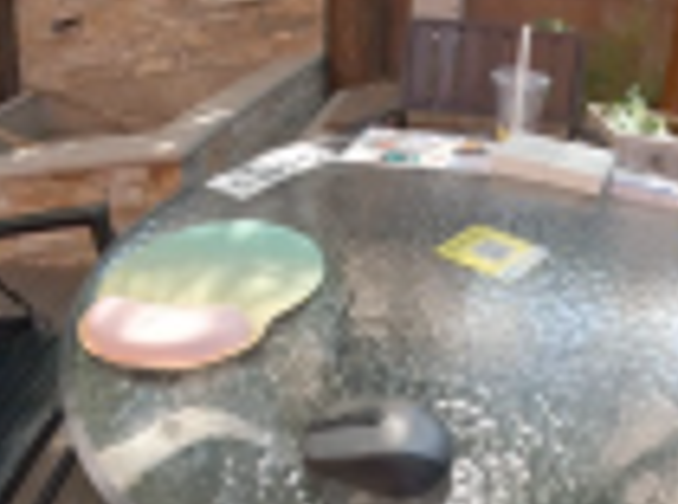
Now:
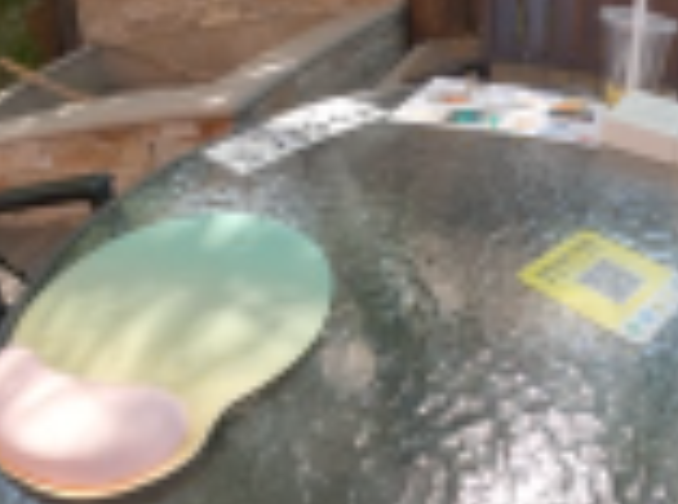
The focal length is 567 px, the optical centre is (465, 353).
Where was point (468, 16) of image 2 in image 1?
[383, 62]
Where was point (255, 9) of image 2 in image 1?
[185, 60]
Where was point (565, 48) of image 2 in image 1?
[469, 96]
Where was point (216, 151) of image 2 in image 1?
[214, 183]
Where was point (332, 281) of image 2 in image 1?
[322, 257]
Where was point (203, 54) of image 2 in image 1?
[137, 103]
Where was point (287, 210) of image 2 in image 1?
[280, 220]
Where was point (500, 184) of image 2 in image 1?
[422, 200]
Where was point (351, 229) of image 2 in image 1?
[328, 229]
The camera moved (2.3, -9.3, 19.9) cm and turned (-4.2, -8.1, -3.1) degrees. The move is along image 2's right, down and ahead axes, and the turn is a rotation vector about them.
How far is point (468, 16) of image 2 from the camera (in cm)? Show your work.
In image 1: (383, 62)
Lens distortion: too large to triangulate
Depth ≈ 296.0 cm
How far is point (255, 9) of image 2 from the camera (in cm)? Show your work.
In image 1: (185, 60)
Lens distortion: too large to triangulate
Depth ≈ 288.3 cm
